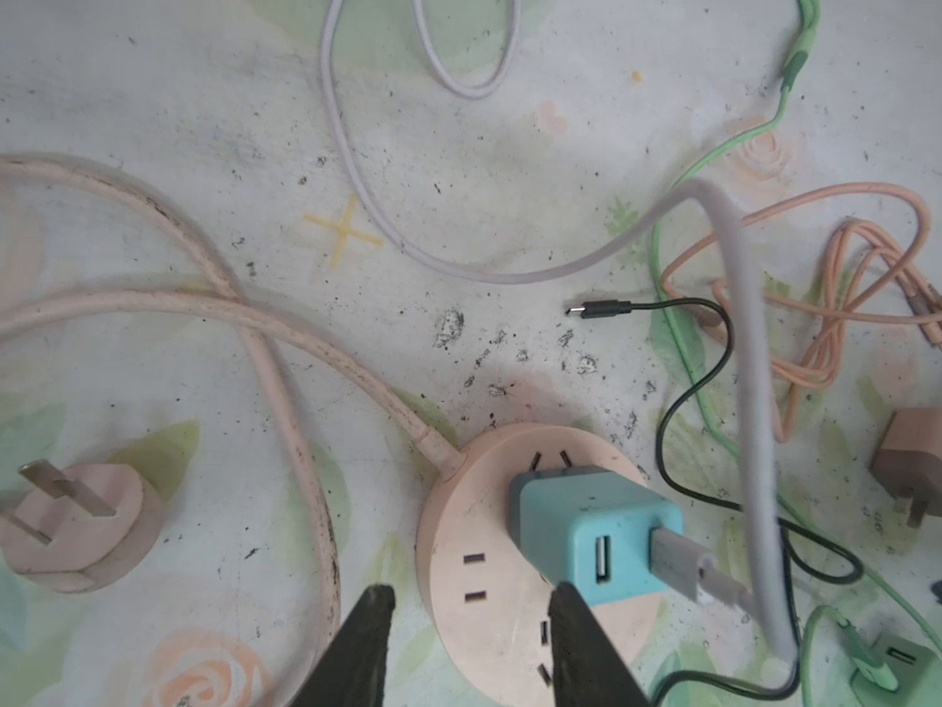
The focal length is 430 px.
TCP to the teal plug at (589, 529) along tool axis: 2.7 cm
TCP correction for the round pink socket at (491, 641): Right 0.9 cm, then down 6.8 cm
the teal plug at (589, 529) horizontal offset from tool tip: Right 3.4 cm
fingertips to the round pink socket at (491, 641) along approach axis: 3.8 cm
